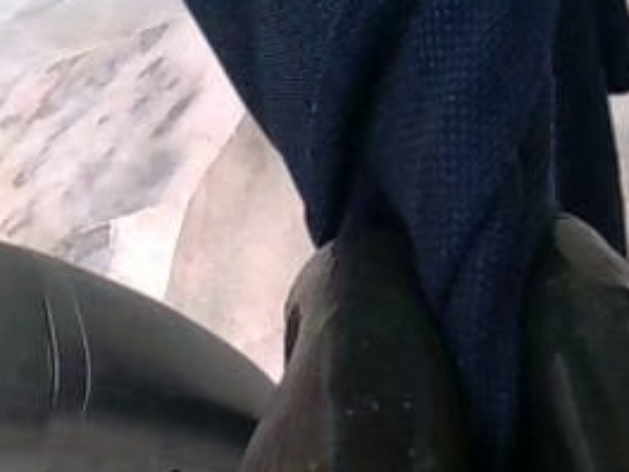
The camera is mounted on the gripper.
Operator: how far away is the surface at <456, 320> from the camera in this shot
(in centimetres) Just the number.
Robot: 6.7
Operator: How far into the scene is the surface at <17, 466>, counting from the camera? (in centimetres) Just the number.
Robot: 30.7
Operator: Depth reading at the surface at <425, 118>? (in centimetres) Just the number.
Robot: 7.2
